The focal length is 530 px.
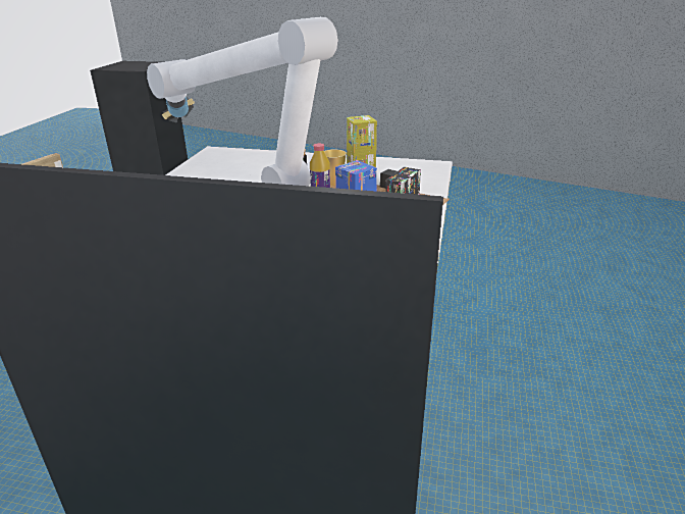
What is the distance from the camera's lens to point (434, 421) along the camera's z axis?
2.059 metres

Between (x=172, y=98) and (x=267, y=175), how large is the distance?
1.259ft

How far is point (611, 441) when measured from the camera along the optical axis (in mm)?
1970

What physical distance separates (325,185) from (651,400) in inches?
64.21

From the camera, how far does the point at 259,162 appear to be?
1901mm

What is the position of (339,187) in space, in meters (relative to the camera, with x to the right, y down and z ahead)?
(-0.007, -0.165, 1.252)

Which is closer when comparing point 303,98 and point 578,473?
point 303,98

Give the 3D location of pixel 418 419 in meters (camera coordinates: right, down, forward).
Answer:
(0.144, 0.310, 1.016)

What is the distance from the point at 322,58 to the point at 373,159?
499mm

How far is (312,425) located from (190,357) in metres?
0.286

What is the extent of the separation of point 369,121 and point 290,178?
0.369 m

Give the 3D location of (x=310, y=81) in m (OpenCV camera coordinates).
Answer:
(-0.073, -0.396, 1.196)

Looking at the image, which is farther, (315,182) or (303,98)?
(315,182)

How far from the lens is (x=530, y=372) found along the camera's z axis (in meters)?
2.297

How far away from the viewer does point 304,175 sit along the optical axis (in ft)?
4.552

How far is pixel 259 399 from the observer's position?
3.569ft

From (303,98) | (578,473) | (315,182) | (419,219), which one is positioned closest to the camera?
(419,219)

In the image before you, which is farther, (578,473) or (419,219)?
(578,473)

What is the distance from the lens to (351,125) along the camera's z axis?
1.593m

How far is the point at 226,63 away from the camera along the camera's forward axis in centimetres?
127.4

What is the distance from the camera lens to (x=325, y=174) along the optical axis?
1.523 metres

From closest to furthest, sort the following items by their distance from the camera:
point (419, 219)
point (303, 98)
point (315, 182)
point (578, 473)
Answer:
point (419, 219) → point (303, 98) → point (315, 182) → point (578, 473)

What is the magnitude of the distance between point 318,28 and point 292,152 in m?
0.301
